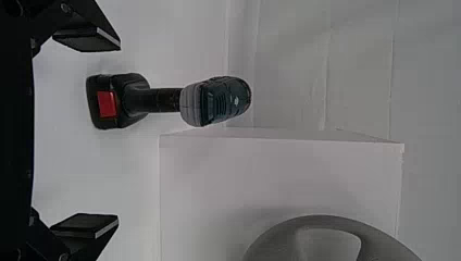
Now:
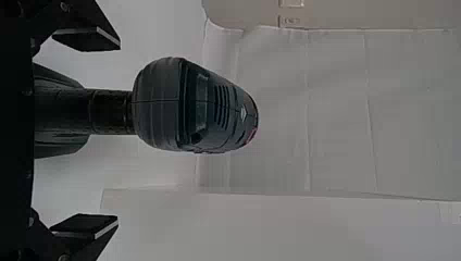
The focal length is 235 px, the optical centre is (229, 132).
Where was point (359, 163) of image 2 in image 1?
[374, 103]
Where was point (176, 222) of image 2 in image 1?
[207, 156]
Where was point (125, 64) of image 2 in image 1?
[161, 42]
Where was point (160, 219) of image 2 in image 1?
[197, 154]
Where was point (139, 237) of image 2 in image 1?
[185, 165]
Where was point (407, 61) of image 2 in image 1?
out of view
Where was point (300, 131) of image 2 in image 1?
[319, 73]
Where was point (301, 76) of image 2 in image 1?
[325, 16]
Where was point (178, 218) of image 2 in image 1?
[208, 153]
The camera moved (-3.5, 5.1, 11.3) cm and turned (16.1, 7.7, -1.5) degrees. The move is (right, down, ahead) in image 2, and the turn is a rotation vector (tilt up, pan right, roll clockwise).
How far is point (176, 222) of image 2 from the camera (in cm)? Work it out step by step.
In image 1: (207, 156)
Lens distortion: small
Without the rotation = (207, 156) rotated by (-16.1, -7.7, 1.5) degrees = (170, 227)
Shift in x = 170 − 176 = -6 px, too small to triangulate
Estimated depth ≈ 26.7 cm
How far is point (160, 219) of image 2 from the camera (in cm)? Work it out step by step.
In image 1: (197, 154)
Lens distortion: small
Without the rotation = (197, 154) rotated by (-16.1, -7.7, 1.5) degrees = (159, 225)
Shift in y = 225 − 219 = 6 px, too small to triangulate
Estimated depth ≈ 26.9 cm
